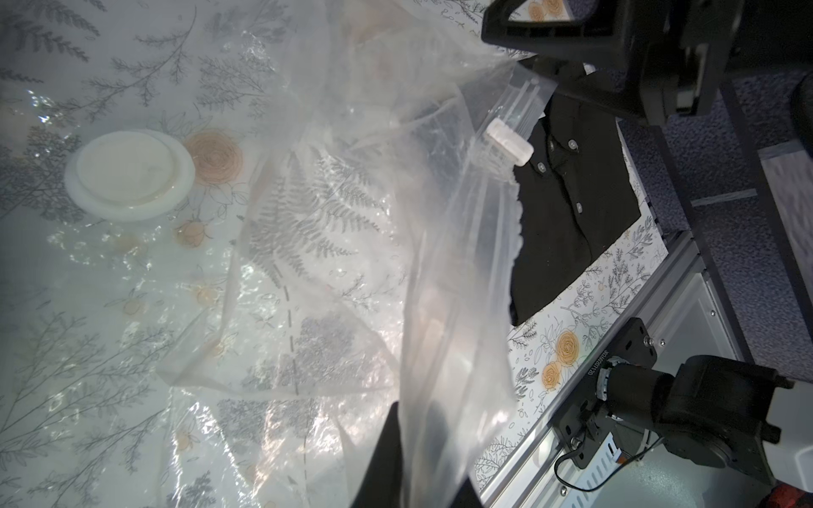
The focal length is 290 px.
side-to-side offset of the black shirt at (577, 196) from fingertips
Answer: 20.5cm to the right.
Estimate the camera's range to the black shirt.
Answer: 35.0cm.
